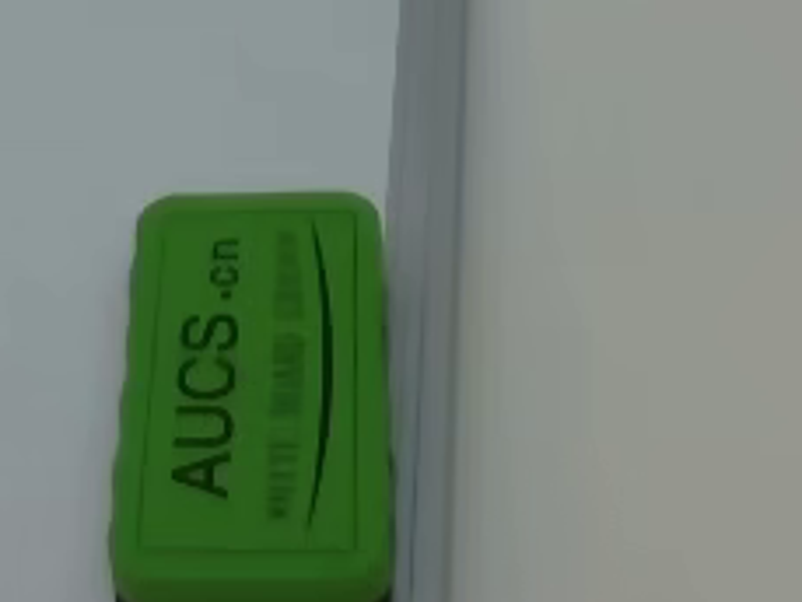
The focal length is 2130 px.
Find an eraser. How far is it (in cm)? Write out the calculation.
Location: (260, 414)
Opposite edges: (120, 414), (390, 414)
Size in the image = 390 - 120 = 270 px
Real size ≈ 5.9 cm
Depth = focal length × real size / size in the image = 2130 × 5.9 / 270 = 46.5 cm
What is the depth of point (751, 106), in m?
0.56
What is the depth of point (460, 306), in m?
0.52
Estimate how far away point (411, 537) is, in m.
0.46
